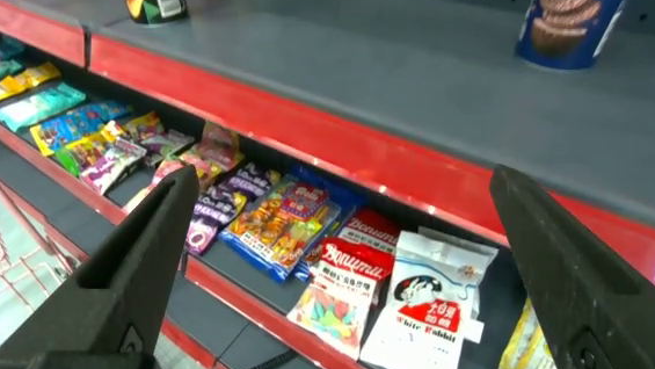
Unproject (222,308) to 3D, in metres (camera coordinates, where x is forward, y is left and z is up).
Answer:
(1.053, 0.293, -0.346)

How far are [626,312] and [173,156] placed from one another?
0.950 m

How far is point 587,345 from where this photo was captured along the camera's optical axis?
0.264ft

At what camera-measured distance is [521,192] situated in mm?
114

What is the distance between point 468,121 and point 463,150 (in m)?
0.040

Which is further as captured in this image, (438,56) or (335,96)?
(438,56)

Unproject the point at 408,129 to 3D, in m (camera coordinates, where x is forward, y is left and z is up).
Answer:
(0.278, -0.058, 0.039)

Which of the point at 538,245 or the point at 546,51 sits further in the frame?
the point at 546,51

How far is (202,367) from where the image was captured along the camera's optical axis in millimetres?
1055

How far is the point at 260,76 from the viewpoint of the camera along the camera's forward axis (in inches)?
13.32

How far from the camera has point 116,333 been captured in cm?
7.3

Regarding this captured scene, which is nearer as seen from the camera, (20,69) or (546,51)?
(546,51)

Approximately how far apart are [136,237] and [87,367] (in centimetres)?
3.5

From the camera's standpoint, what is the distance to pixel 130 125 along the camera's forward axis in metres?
1.010

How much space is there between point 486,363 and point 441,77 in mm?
441

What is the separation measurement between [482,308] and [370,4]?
49.3 cm

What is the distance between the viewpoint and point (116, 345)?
0.240 ft

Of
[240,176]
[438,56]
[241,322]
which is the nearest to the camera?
[438,56]

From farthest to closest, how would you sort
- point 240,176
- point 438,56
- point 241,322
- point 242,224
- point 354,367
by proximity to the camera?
1. point 241,322
2. point 240,176
3. point 242,224
4. point 354,367
5. point 438,56

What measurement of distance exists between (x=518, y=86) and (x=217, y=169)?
2.194 feet

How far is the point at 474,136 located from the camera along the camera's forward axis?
26.8cm

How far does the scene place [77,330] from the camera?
0.067 m

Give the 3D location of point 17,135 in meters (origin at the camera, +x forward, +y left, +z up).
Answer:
(0.991, 0.822, 0.131)
